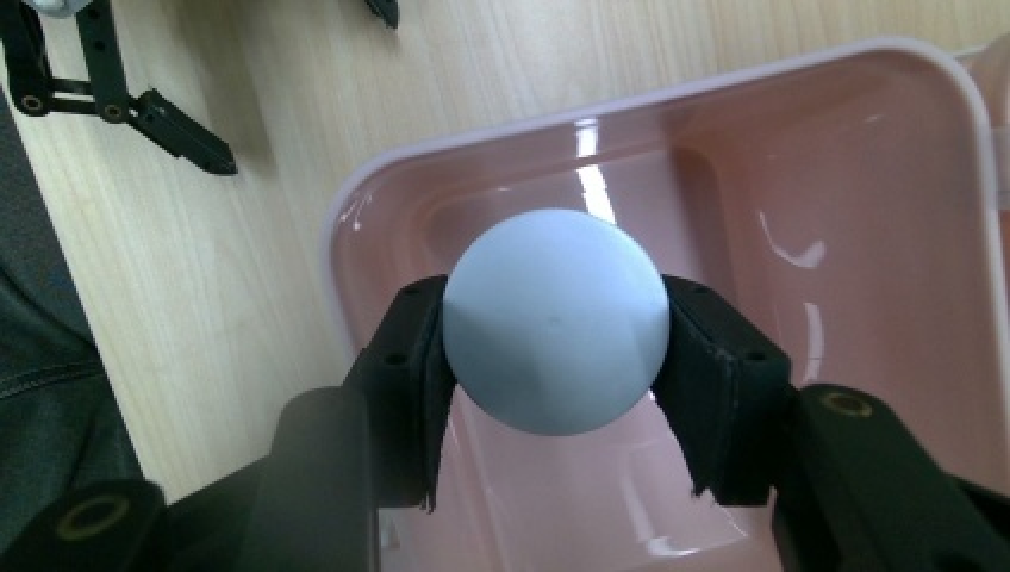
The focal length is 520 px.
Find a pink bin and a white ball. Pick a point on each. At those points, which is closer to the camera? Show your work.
Pink bin: at (703, 156), depth ≈ 24.2 cm
White ball: at (556, 308), depth ≈ 8.8 cm
Depths: 8.8 < 24.2
Closer: white ball
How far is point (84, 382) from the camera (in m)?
0.343
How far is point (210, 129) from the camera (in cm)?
23.6
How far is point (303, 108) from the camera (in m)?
0.235
